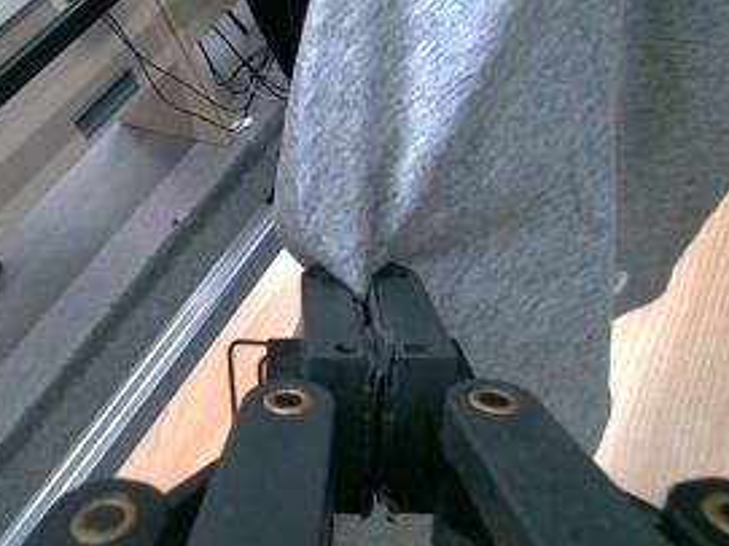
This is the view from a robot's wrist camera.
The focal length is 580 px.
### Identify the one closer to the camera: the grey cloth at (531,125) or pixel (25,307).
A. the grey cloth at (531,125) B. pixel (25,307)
A.

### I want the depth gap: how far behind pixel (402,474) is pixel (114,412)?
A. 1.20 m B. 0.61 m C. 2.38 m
A.

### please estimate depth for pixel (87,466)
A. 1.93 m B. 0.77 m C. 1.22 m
C.

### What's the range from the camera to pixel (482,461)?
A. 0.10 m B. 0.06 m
B.

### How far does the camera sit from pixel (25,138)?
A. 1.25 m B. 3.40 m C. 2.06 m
A.

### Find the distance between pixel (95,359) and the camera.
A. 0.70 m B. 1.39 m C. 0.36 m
B.

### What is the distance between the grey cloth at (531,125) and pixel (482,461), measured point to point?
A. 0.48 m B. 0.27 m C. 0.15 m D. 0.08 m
D.

